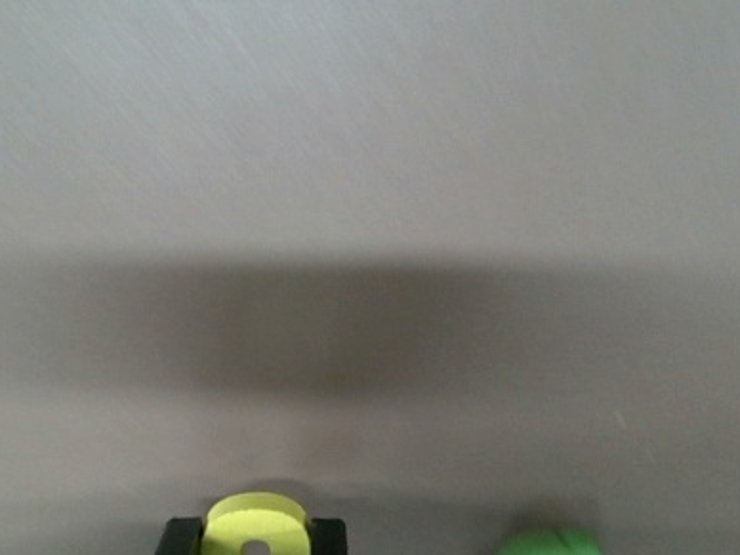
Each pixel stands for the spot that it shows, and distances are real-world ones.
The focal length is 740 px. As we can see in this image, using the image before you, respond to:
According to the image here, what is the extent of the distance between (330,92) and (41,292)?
7.8 centimetres

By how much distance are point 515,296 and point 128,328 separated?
0.290 ft

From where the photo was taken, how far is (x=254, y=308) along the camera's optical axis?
16.6cm

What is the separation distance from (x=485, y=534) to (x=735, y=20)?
0.425 feet

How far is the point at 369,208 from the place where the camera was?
0.165 m

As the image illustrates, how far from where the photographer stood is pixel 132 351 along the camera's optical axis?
16.4 cm

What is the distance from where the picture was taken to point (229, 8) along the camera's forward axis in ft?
0.506

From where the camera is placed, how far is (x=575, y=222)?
0.171 metres

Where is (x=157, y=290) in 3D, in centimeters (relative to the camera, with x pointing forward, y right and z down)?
(16.3, -4.8, 0.3)

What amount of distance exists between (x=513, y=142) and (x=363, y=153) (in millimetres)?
33

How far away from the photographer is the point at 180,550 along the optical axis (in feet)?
0.469

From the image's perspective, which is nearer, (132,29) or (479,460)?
(132,29)

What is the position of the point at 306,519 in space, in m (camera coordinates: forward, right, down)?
(0.155, -0.014, 0.051)

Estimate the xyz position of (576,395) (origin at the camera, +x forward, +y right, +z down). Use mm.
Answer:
(178, 48, 28)

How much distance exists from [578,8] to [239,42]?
0.239 ft

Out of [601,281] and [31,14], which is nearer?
[31,14]

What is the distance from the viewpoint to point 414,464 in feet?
0.580

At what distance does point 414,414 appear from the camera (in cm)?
17.5

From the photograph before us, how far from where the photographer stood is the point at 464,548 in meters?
0.182
